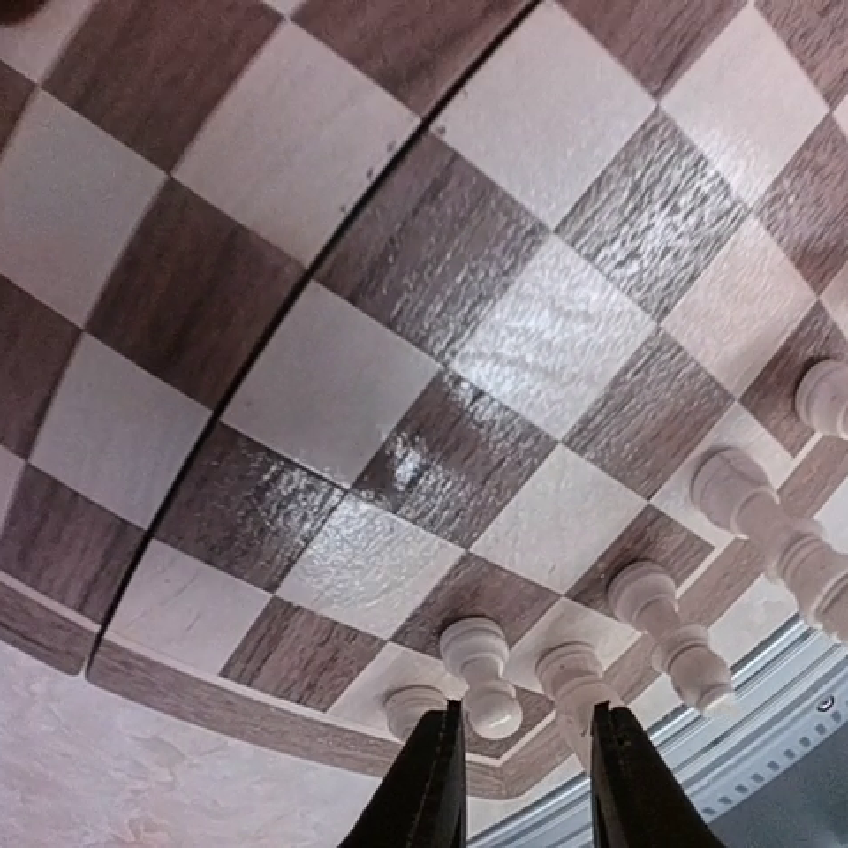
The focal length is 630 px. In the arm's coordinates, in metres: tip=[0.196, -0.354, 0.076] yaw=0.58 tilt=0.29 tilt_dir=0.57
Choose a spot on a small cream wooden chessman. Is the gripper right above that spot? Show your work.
Small cream wooden chessman: at (829, 583)
Going straight down, the gripper lands at: (463, 570)
Error right in the image ≈ 0.059 m
Error up in the image ≈ 0.014 m (measured in the arm's xy plane; from this camera angle, the point appears below the landing spot)
Image right, in the arm's axes = (cos(yaw), sin(yaw)) = (cos(0.58), sin(0.58)) = (0.836, 0.548)
Image up, in the arm's axes = (-sin(yaw), cos(yaw)) = (-0.548, 0.836)
Move = error right × image right + error up × image up = 0.059 × (0.836, 0.548) + 0.014 × (-0.548, 0.836) = (0.042, 0.044) m
Target = tip + move = (0.196, -0.354) + (0.042, 0.044) = (0.238, -0.310) m
Distance to move = √(0.042² + 0.044²) = 0.061 m
Lined up (within 0.02 m)? 0.061 ≥ 0.02, so no
